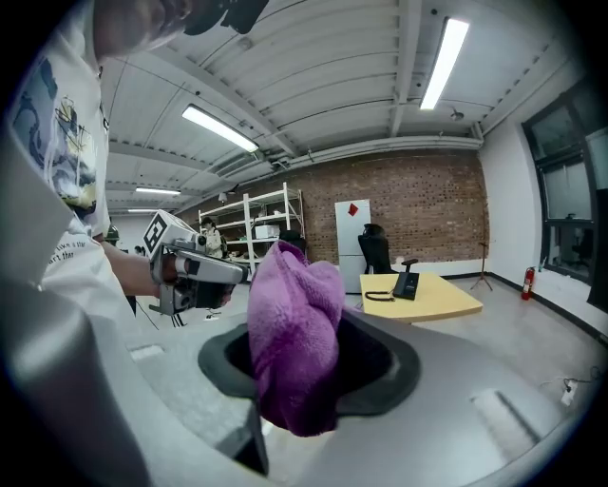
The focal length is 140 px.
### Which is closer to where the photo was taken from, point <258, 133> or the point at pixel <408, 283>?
The point at pixel <408, 283> is nearer.

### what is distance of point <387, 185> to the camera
Close to 223 cm.

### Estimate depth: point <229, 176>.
The depth is 289 cm.

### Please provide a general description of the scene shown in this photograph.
The photograph shows a wide fisheye view of an indoor workspace with a brick wall, a pale ceiling with strip lights, and dark-framed windows on the right. A purple fabric item is held in the foreground, while a person holding a mechanical device stands on the left. A yellow table, a black office chair and white shelving are visible in the background.

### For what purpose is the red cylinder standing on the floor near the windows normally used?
Putting out small fires.

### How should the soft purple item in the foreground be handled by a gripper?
It should be gripped firmly by a gathered fold and moved slowly so that its loose edges do not snag.

